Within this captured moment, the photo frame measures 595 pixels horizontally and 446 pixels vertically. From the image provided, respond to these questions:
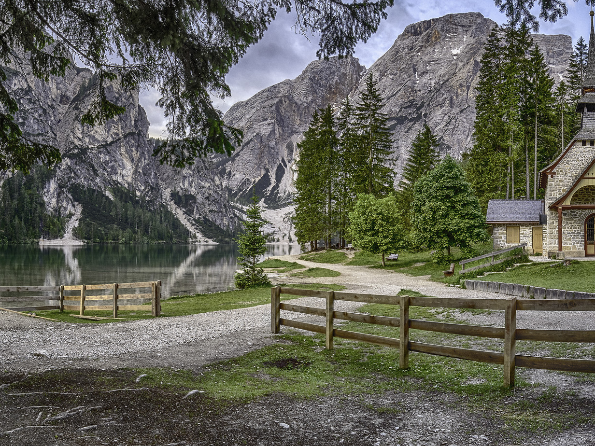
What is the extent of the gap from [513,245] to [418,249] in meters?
9.26

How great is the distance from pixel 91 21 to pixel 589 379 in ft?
30.0

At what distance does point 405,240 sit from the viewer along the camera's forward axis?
42.4 metres

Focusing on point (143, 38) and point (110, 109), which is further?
point (110, 109)

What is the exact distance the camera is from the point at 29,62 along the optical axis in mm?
9635

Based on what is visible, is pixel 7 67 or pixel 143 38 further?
pixel 7 67

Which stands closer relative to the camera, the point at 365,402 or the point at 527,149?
the point at 365,402

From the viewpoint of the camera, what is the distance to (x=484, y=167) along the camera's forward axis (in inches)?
1956

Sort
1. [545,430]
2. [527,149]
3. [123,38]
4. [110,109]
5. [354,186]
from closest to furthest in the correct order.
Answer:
[545,430] → [123,38] → [110,109] → [527,149] → [354,186]

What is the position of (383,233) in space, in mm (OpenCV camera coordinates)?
(7557, 947, 41852)

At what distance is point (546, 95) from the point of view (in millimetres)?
43300

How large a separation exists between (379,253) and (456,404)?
3701cm

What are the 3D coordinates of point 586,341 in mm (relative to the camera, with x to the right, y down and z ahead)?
(3357, 1378, 5285)

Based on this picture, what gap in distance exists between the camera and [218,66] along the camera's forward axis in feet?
21.1

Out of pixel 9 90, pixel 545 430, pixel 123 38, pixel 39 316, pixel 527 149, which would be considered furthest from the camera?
pixel 527 149

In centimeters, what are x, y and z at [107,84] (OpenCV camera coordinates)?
(-335, -250, 923)

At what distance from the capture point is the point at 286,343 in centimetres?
1033

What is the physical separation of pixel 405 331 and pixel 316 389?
1724 millimetres

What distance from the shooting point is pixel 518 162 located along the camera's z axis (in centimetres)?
5091

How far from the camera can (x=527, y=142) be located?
44.8 meters

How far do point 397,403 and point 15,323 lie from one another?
1325 centimetres

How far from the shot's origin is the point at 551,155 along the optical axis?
5084cm

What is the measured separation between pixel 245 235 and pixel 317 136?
109 ft
